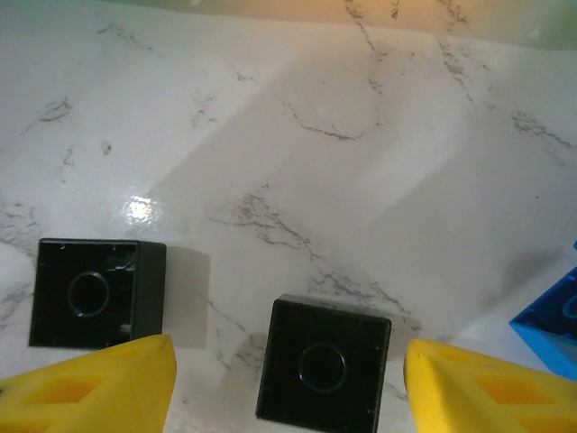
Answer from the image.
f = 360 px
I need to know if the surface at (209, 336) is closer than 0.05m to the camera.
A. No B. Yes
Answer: A
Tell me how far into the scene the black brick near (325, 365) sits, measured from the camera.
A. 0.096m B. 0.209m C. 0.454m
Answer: A
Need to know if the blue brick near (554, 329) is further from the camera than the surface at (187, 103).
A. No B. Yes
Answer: A
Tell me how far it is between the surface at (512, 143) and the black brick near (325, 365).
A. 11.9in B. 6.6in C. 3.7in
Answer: C
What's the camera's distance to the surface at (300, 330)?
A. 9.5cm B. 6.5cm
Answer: A
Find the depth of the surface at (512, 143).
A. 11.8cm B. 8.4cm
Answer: A
